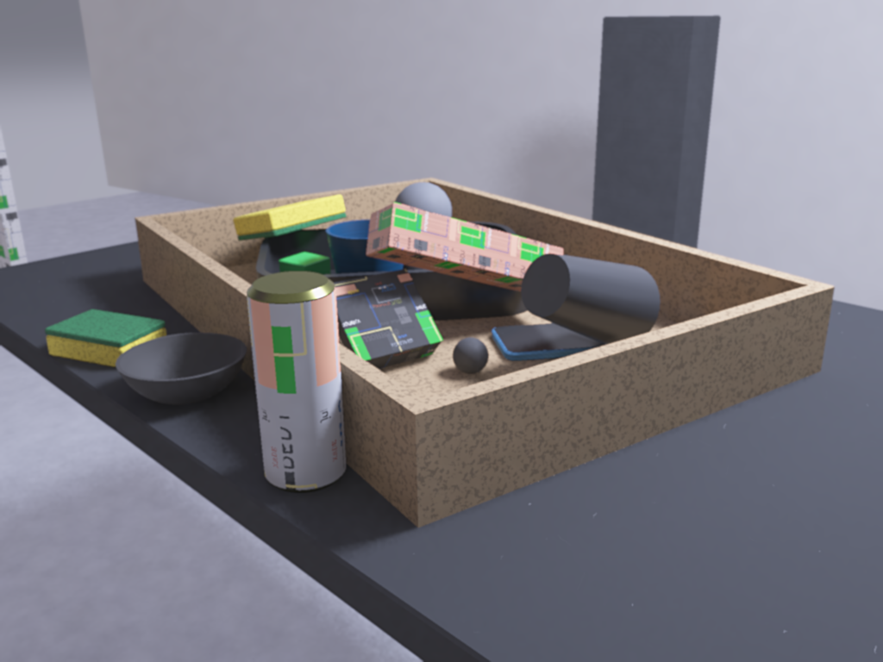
I'm trying to figure out if the sponge near (289, 218) or the cup near (591, 296) is closer to the camera. Which?
=> Should be the cup.
Where along the depth axis is the ball near (470, 355), counting from the camera? [millimeters]
=> About 673 mm from the camera.
Determine whether the bowl near (182, 364) or point (347, 248) is closer to the camera.
=> The bowl near (182, 364), by the look of it.
Judge whether point (423, 386) lies more than 400 mm away from the camera. (yes/no)
=> Yes
distance camera point (574, 296)
[millimeters]
=> Close to 636 mm.
In the actual world, the ball near (470, 355) is how far from the sponge near (289, 218)? [millimeters]
=> ~328 mm
Say the depth of point (193, 615). [millimeters]
=> Around 1495 mm.
Is point (547, 506) nearer than 300 mm to the camera or not? (yes/no)
=> No
